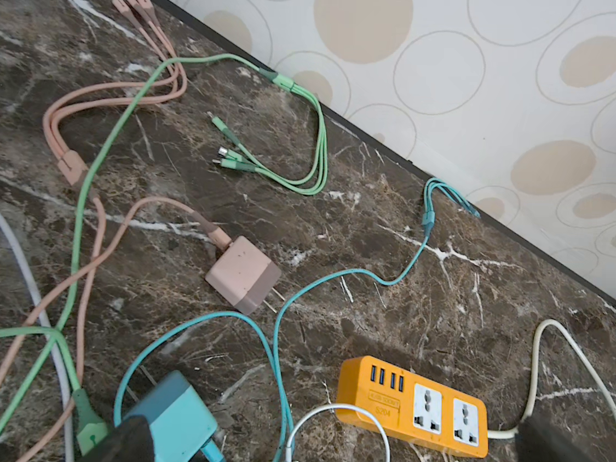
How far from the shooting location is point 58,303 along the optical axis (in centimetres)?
25.2

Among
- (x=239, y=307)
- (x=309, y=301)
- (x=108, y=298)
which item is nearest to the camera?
(x=108, y=298)

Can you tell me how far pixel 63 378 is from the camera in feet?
0.773

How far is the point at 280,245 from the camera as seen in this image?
1.142 ft

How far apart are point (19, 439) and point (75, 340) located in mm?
54

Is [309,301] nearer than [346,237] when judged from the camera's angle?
Yes

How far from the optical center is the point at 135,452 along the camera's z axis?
0.294ft

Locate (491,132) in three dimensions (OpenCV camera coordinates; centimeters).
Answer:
(24.6, -12.2, 47.1)

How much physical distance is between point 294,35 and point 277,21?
0.022 metres

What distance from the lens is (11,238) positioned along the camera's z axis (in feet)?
0.793

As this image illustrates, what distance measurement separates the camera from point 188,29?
386 mm

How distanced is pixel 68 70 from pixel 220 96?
12.4 cm

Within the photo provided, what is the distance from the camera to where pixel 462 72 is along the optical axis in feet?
1.363

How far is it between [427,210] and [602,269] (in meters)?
0.449

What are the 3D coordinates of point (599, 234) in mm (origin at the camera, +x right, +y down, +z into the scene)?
(485, 5, 575)

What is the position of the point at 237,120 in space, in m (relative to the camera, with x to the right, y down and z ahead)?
(-0.069, -0.104, 0.376)

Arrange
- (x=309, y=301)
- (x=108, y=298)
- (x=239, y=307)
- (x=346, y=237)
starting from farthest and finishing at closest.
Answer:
(x=346, y=237), (x=309, y=301), (x=239, y=307), (x=108, y=298)

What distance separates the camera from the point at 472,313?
0.448m

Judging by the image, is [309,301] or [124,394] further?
[309,301]

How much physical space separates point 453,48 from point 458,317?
0.290 metres

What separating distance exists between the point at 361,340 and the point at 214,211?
0.178 m

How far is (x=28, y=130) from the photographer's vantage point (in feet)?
0.921
